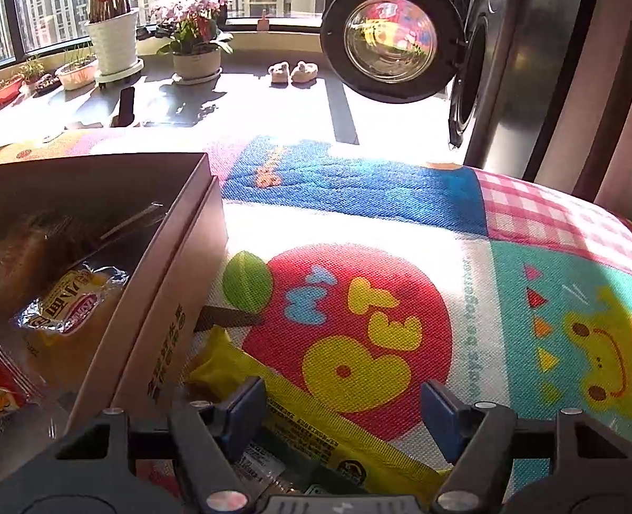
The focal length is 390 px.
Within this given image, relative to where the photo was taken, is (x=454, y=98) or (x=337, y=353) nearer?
(x=337, y=353)

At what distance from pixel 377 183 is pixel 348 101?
5.093 ft

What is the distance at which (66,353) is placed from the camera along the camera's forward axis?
15.8cm

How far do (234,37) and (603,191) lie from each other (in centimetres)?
219.2

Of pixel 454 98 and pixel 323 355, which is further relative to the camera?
pixel 454 98

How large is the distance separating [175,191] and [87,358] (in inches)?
3.98

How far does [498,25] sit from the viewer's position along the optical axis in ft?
2.19

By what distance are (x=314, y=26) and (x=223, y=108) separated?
83.1 centimetres

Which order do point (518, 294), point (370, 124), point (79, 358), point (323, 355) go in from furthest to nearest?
point (370, 124), point (518, 294), point (323, 355), point (79, 358)

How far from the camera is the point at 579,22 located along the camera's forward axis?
1.149 ft

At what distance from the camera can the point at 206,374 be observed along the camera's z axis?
0.18 metres

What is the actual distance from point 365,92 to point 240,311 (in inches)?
52.30

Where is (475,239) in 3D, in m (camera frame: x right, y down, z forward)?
(0.113, -0.014, 0.265)

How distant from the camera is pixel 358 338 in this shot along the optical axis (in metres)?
0.21

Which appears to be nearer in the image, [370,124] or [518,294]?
[518,294]

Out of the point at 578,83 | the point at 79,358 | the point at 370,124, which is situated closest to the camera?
the point at 79,358

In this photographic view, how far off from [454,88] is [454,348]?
131.2 cm

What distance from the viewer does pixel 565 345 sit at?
0.664ft

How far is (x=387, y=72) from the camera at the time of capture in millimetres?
1322

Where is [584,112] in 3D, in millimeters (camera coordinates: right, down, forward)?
(346, -200, 406)

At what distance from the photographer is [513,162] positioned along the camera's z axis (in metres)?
0.60

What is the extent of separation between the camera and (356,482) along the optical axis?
13.7 cm

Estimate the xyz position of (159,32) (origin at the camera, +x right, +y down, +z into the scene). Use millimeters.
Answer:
(-985, -1406, 2025)
